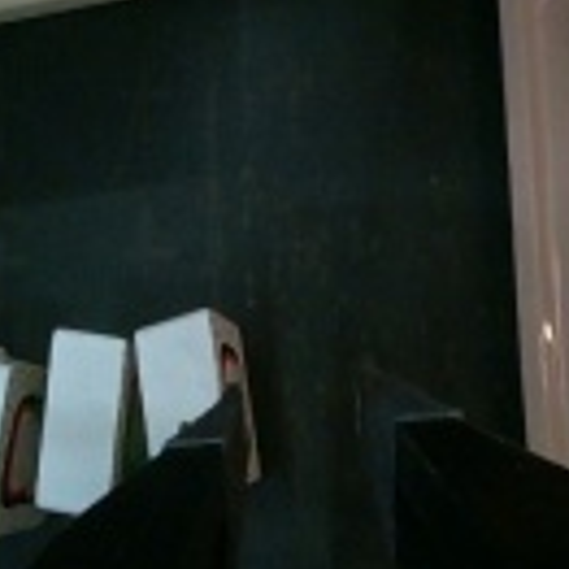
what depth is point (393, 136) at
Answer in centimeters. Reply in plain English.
From the viewpoint of this photo, point (393, 136) is 21.2 cm away.
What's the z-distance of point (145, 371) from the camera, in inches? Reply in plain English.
Point (145, 371) sits 7.1 in from the camera.
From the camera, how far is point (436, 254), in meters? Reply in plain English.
Measured from the camera, point (436, 254) is 0.206 m away.
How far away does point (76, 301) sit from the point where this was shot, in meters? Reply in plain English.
The distance between the lens and point (76, 301) is 0.223 m.
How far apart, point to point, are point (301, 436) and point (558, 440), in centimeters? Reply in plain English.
From point (301, 436) to point (558, 440) it is 7.4 cm.
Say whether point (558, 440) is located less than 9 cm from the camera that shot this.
no
